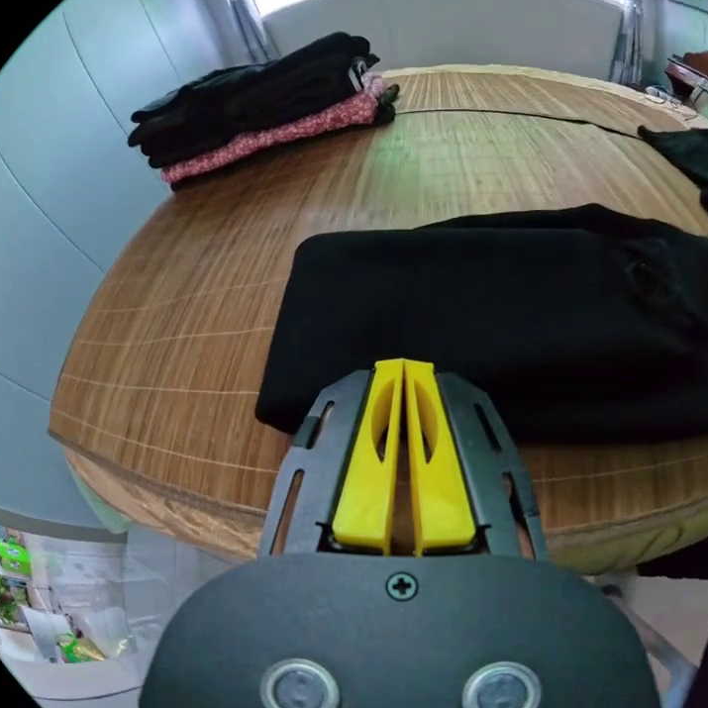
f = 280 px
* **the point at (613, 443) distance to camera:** 12 cm.
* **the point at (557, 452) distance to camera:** 14 cm.
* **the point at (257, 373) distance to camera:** 24 cm.
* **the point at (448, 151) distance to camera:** 35 cm.
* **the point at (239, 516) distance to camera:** 19 cm.
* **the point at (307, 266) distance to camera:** 22 cm.
